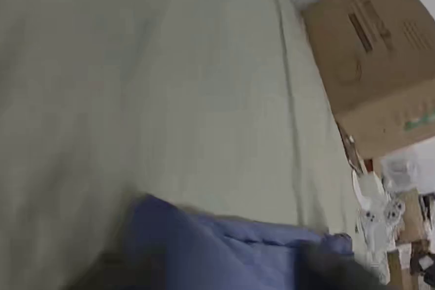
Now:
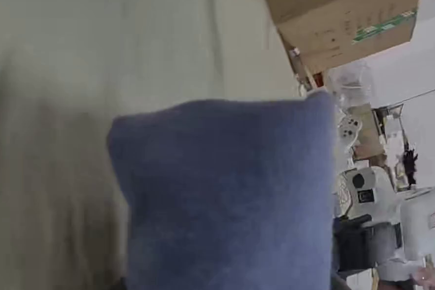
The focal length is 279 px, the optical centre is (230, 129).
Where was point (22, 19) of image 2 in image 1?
[202, 117]
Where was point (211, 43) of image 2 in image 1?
[291, 136]
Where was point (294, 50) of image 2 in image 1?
[349, 139]
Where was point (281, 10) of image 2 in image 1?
[340, 103]
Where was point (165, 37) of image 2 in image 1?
[267, 132]
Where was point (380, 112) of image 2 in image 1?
[427, 198]
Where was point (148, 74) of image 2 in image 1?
[259, 158]
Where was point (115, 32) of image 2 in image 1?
[243, 129]
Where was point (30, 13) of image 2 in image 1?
[205, 114]
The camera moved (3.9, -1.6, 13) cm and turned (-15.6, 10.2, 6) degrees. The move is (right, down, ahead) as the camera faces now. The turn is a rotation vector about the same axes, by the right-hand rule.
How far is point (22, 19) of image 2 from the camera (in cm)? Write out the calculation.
In image 1: (202, 117)
Lens distortion: too large to triangulate
Depth by eye ~ 12.2 cm
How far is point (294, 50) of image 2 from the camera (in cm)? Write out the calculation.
In image 1: (349, 139)
Lens distortion: too large to triangulate
Depth by eye ~ 93.9 cm
